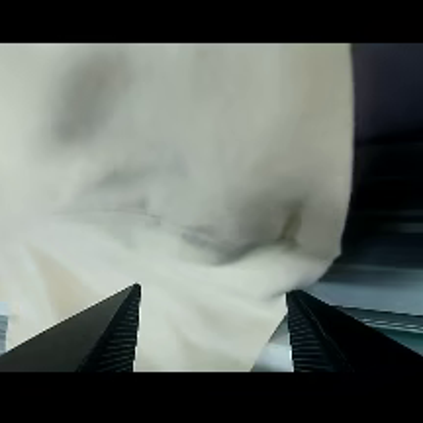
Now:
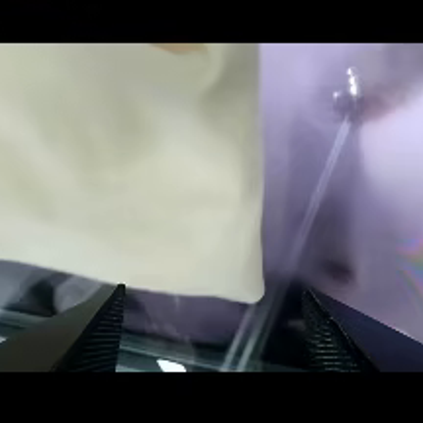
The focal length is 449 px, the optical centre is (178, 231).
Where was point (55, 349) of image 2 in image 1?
on the gripper
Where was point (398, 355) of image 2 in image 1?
on the gripper
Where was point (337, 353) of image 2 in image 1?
on the gripper
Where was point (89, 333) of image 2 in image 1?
on the gripper
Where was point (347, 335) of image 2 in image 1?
on the gripper
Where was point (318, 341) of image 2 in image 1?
on the gripper
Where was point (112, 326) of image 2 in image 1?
on the gripper
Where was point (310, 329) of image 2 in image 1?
on the gripper
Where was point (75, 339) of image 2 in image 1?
on the gripper
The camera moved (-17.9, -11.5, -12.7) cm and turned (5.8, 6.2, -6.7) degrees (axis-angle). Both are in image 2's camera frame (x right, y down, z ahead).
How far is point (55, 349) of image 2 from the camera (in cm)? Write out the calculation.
Same point in image 1: it moves with the camera, so can't triangulate
Depth by eye ≈ 11.1 cm
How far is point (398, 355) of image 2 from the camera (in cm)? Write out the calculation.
Same point in image 1: it moves with the camera, so can't triangulate
Depth by eye ≈ 10.7 cm
